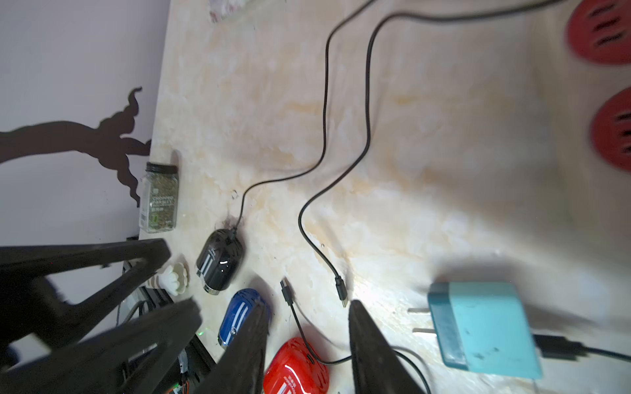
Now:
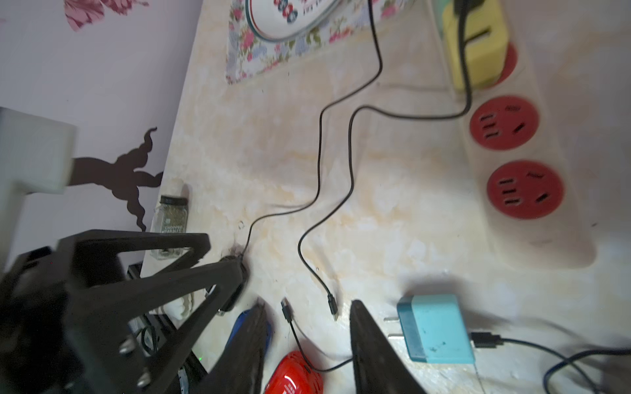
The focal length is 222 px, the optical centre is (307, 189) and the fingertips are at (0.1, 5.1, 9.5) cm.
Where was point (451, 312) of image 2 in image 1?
[509, 309]
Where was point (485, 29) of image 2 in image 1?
out of view
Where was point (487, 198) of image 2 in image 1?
[589, 145]
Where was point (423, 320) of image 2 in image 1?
[466, 318]
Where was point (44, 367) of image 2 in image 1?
out of view
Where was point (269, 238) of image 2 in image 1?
[266, 209]
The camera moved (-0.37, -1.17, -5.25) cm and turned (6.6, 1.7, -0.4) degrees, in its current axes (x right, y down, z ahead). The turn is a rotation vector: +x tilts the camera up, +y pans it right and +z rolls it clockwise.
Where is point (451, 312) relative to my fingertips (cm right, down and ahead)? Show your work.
Match in image 1: (509, 309)
Lens distortion: small
With the camera's turn undone = (509, 309) rotated by (-6.6, -1.7, 0.4) degrees = (510, 342)
Parallax in x = 510 − 451 = 59 px
Pixels from centre = 510 − 307 = 203 px
Depth = (focal length × move right − pixels from centre × move ahead) ÷ parallax = (222 × (-0.37) − 203 × (-5.25)) ÷ 59 = (-82.14 − (-1065.75)) ÷ 59 = 983.61 ÷ 59 = 16.7 cm
Right of the camera ≈ 10.9 cm
Down from the camera ≈ 8.7 cm
From the fingertips = (right, down, depth) − fingertips = (10.9, 8.7, 16.7) − (0.1, 5.1, 9.5) = (10.8, 3.6, 7.2) cm
Is that point where the fingertips would close? no
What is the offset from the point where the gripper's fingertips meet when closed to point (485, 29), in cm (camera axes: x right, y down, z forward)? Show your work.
Match in image 1: out of view, so can't triangulate
Estimated depth ≈ 12.7 cm
Right of the camera ≈ 10.3 cm
Down from the camera ≈ -8.6 cm
From the fingertips = (right, down, depth) − fingertips = (10.3, -8.6, 12.7) − (0.1, 5.1, 9.5) = (10.2, -13.7, 3.2) cm
Is that point where the fingertips would close? no
